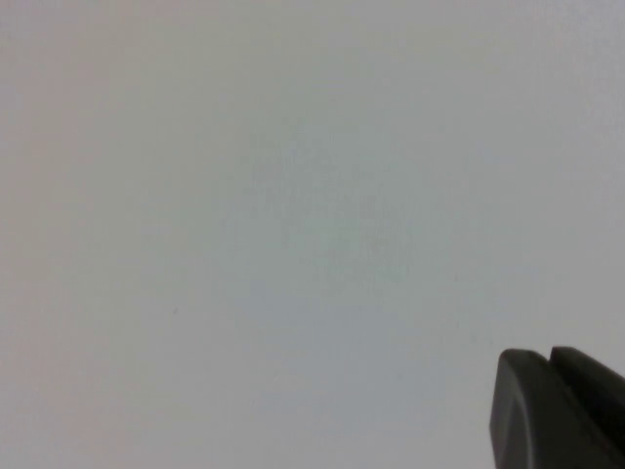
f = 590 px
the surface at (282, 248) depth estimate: 0.391m
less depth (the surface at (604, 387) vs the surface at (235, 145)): The surface at (604, 387)
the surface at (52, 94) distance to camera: 0.394m
